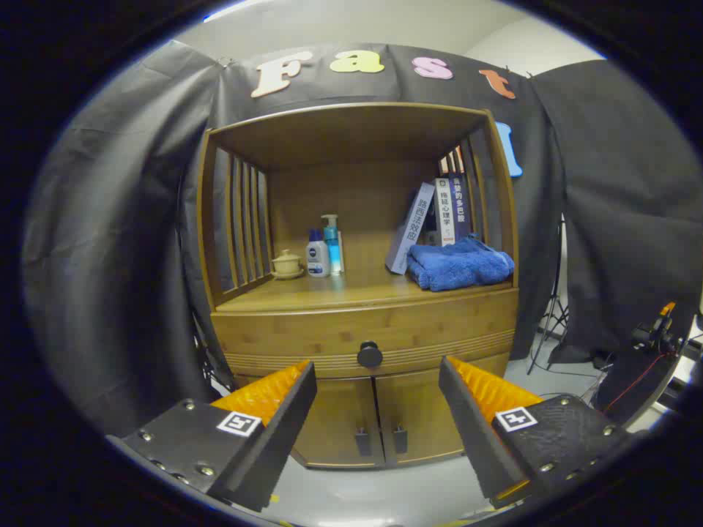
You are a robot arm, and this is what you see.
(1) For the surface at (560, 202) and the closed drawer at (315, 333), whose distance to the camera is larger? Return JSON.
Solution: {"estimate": "surface at (560, 202)"}
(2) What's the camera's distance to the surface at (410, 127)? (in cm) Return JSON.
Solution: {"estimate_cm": 43.3}
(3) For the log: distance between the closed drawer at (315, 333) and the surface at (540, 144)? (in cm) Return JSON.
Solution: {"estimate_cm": 122.1}
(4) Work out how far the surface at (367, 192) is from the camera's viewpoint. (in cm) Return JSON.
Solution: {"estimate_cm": 69.6}
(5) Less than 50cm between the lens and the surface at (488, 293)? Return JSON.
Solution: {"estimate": true}
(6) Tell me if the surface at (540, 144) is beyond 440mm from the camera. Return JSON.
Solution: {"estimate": true}
